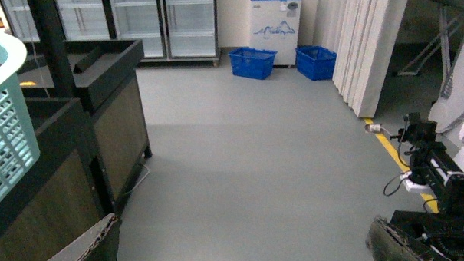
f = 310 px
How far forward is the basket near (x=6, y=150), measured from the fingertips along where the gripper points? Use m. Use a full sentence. Looking down the gripper's axis, the fingertips are behind the basket near (x=6, y=150) by 0.241 metres.
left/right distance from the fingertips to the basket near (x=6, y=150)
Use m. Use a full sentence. To line the gripper up with the basket near (x=6, y=150), it needs to move 0.262 metres left.
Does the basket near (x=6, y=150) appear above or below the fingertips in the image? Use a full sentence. In the image, the basket near (x=6, y=150) is above the fingertips.
